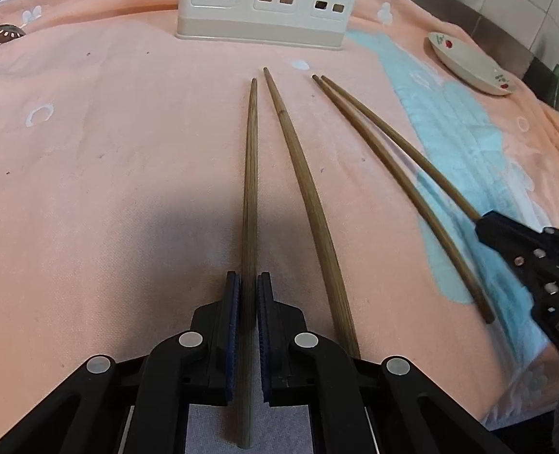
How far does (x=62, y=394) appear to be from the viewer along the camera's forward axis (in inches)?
1.91

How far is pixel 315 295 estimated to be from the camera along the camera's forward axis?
135 mm

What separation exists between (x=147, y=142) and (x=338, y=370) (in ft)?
0.516

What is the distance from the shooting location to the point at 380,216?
6.69 inches

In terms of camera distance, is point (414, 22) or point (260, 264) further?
point (414, 22)

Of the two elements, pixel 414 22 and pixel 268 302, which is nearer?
pixel 268 302

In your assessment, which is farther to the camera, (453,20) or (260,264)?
(453,20)

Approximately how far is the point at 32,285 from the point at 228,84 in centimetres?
19.2

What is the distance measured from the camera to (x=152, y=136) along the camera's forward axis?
164mm

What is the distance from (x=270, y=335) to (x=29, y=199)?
0.481 feet

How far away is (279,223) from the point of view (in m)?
0.152

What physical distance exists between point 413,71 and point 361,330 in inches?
13.63

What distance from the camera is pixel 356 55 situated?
0.303 m

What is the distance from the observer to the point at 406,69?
0.321m

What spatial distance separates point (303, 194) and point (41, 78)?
0.245 m

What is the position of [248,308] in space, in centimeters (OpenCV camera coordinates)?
(-1.3, 3.5, 12.5)

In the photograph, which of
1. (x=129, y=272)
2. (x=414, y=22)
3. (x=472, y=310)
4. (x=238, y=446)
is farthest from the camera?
(x=414, y=22)

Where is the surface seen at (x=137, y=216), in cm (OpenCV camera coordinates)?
(-6.9, -0.5, 13.4)

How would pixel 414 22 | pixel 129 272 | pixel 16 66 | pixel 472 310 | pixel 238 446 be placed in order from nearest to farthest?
pixel 238 446
pixel 129 272
pixel 472 310
pixel 16 66
pixel 414 22

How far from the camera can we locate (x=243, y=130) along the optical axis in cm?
18.4

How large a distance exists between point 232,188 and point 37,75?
221 mm

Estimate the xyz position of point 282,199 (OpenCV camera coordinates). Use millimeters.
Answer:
(2, -15, 160)

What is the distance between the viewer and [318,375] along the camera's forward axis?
6.7cm
